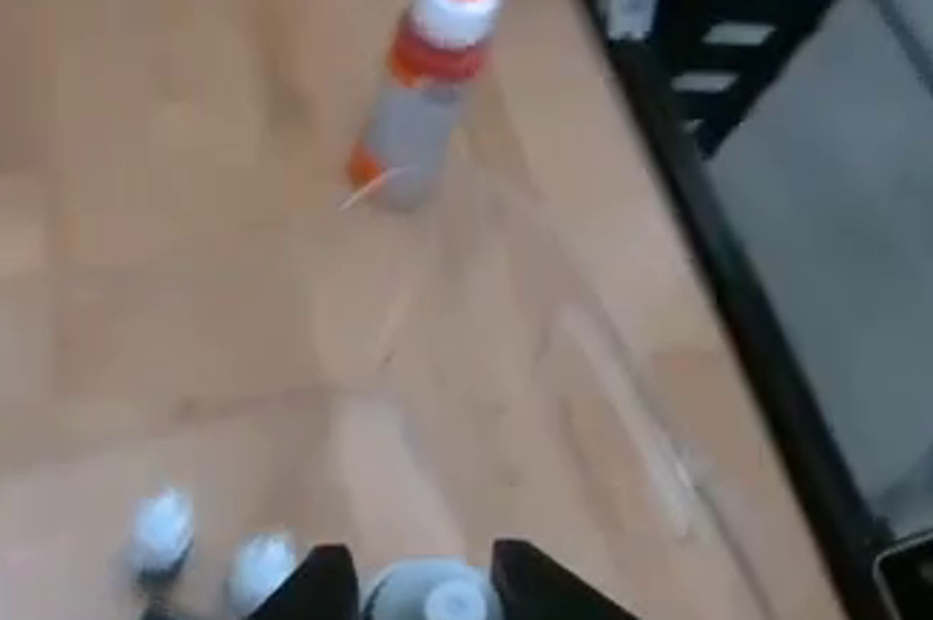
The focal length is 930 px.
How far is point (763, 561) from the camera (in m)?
0.35
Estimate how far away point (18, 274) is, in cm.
33.6
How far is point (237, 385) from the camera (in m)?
0.33
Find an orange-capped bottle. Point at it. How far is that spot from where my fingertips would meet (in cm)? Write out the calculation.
Where the fingertips would meet: pixel (422, 580), depth ≈ 11.0 cm
Orange-capped bottle: pixel (448, 27), depth ≈ 32.4 cm
Forward = object depth - fingertip depth = 32.4 - 11.0 = 21.4 cm
Right of the fingertips ≈ 2.9 cm
Down from the fingertips ≈ -15.8 cm
Distance = sqrt(forward^2 + right^2 + down^2) = sqrt(21.4^2 + 2.9^2 + (-15.8)^2) = 26.8 cm
